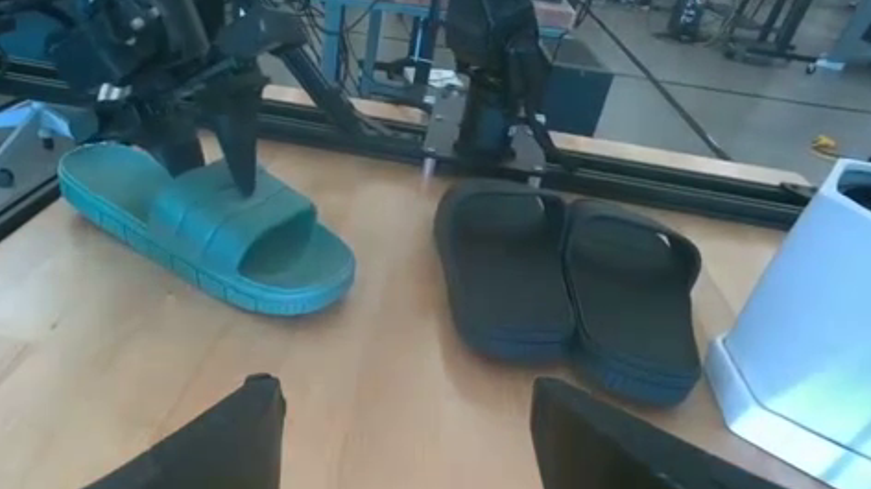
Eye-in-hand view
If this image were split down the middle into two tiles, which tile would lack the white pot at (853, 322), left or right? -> left
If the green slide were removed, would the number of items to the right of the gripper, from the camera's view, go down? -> no
